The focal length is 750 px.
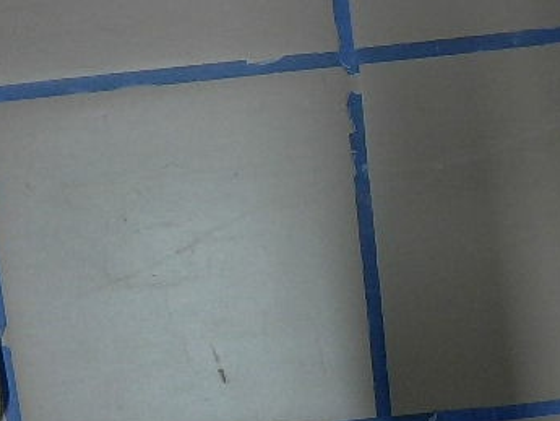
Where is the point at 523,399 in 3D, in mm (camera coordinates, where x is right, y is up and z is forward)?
(160, -124, 487)

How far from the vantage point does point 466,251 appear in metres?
0.476

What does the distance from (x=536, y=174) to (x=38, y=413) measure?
0.357m

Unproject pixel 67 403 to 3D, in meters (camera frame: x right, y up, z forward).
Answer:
(-0.138, -0.126, 0.501)

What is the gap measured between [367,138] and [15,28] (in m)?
0.226

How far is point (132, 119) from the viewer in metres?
0.475

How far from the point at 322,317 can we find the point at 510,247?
12.9 cm

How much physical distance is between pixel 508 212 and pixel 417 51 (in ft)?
0.383

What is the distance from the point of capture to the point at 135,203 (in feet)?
1.582

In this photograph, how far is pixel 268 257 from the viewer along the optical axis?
48.3 centimetres

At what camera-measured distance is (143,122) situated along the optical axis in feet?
1.559

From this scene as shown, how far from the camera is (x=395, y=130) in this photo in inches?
18.46

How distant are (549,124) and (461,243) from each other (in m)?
0.092

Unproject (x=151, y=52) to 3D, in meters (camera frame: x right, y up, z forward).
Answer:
(-0.079, 0.097, 0.470)

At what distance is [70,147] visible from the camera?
18.87 inches

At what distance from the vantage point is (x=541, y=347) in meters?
0.482

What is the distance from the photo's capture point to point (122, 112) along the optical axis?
0.475 m

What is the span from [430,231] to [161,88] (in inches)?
7.54
